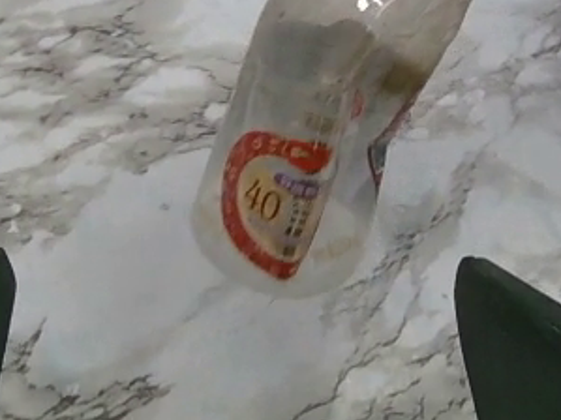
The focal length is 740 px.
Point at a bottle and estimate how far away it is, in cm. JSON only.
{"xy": [366, 8], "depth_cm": 17.1}
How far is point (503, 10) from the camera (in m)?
0.440
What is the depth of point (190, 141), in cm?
35.6
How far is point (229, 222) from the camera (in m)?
0.202
